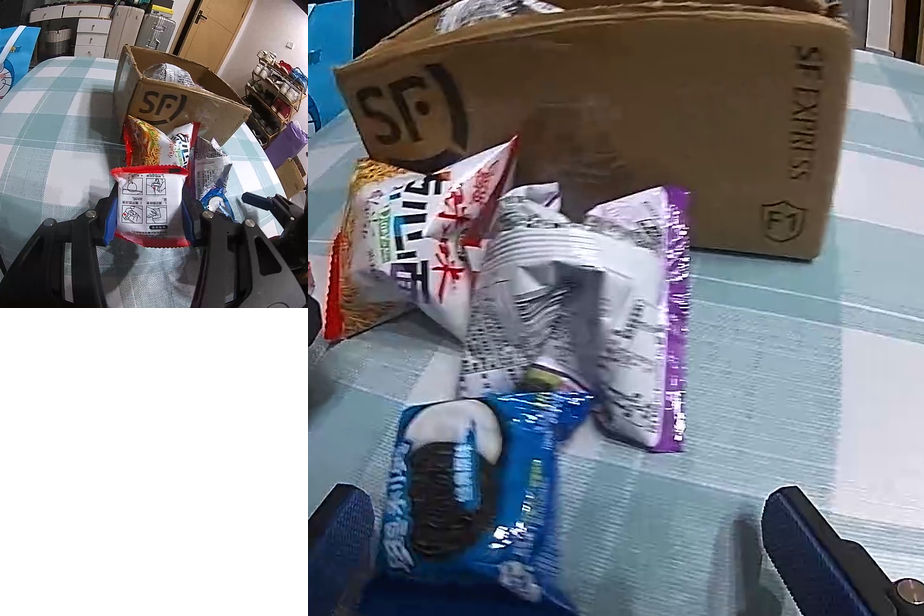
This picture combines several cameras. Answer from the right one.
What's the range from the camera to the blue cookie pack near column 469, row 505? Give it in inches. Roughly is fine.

Somewhere near 4 in.

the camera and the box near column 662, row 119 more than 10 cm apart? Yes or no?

yes

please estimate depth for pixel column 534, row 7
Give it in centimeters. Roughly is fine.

It's 19 cm away.

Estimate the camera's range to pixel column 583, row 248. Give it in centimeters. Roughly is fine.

It's about 13 cm away.

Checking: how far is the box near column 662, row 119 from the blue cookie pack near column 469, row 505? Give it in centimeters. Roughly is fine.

Straight line: 14 cm.

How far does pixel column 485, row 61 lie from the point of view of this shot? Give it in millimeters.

I'd say 156 mm.

